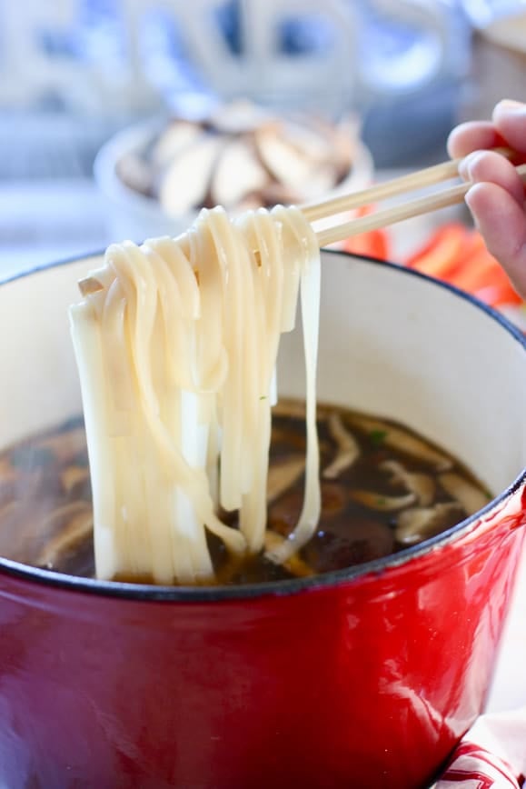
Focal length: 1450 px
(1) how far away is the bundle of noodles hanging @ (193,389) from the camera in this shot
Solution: 0.537 m
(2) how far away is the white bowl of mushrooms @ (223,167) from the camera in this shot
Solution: 0.865 m
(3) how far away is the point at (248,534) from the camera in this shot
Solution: 0.571 m
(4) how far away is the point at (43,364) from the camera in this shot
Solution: 0.637 m
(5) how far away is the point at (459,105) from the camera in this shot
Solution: 1.161 m
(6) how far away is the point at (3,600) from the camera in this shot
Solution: 0.446 m
